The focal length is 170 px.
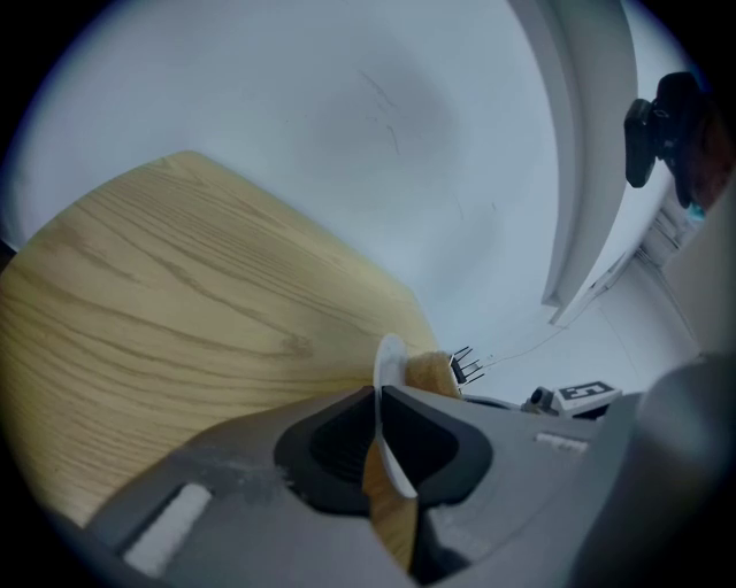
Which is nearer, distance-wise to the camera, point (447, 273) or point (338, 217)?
point (338, 217)

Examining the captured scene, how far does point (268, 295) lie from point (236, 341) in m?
0.056

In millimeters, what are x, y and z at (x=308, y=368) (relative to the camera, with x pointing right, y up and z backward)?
(-55, -63, -143)

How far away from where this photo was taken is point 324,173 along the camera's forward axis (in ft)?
0.813

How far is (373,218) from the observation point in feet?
1.093

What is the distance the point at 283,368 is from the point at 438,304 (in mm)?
624

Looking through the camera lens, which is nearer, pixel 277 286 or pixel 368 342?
pixel 277 286

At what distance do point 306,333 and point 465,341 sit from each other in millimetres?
1248

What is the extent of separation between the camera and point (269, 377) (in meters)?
0.113

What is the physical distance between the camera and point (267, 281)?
0.520ft

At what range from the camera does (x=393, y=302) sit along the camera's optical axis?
359mm

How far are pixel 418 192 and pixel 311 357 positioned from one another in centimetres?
34.0

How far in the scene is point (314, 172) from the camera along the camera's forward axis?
0.241 m

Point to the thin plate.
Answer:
(392, 361)

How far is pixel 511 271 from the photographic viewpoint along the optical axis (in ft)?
1.931

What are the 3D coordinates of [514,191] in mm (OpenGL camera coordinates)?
(360, 267, -321)

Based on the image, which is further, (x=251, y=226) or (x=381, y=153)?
(x=381, y=153)

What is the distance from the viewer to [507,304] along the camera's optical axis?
2.737 feet
